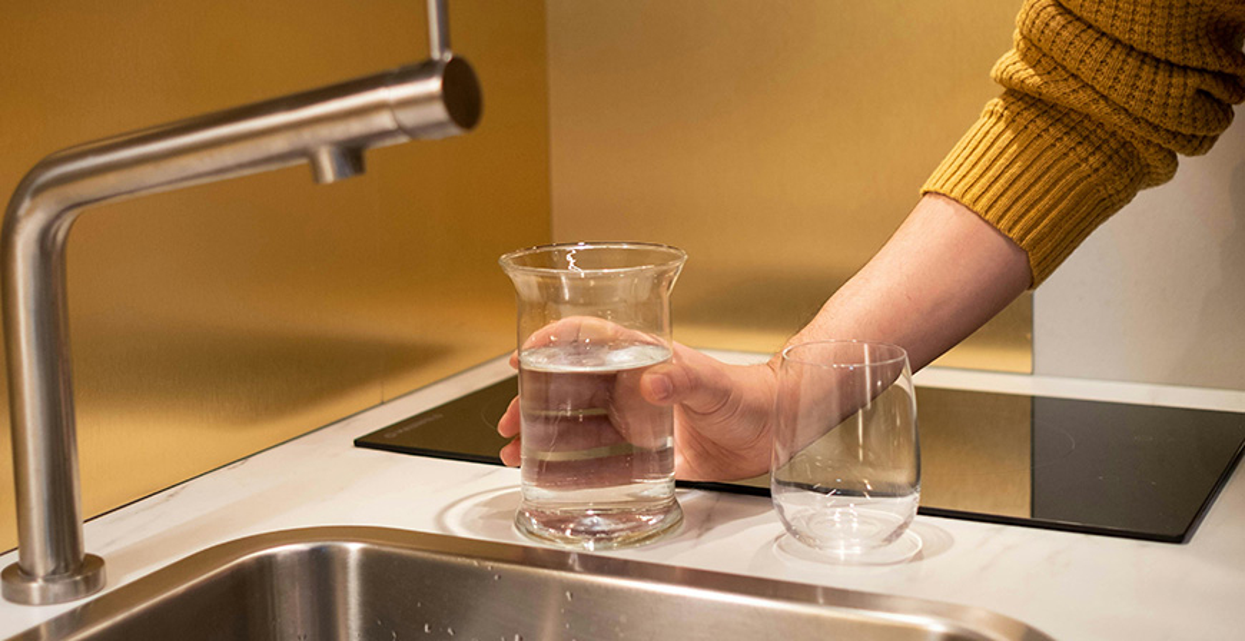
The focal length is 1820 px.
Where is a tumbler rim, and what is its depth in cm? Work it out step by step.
Location: (534, 249)
Edges: (497, 261), (686, 255)
Size in the image = √((686 - 497)² + (261 - 255)²) = 189 px
Actual size ≈ 9.4 cm
Distance = focal length × actual size / size in the image = 1820 × 9.4 / 189 = 90.5 cm
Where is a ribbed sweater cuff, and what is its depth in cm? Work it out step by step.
Location: (1039, 175)
Edges: (945, 160), (1134, 192)
Size in the image = √((1134 - 945)² + (192 - 160)²) = 192 px
Actual size ≈ 10.6 cm
Distance = focal length × actual size / size in the image = 1820 × 10.6 / 192 = 100.5 cm
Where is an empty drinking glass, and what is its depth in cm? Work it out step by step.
Location: (845, 447)
Edges: (842, 341), (847, 555)
Size in the image = √((847 - 842)² + (555 - 341)²) = 214 px
Actual size ≈ 10.1 cm
Distance = focal length × actual size / size in the image = 1820 × 10.1 / 214 = 85.9 cm
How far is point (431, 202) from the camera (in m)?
1.261
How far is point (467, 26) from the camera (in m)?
1.292
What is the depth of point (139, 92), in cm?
97.7
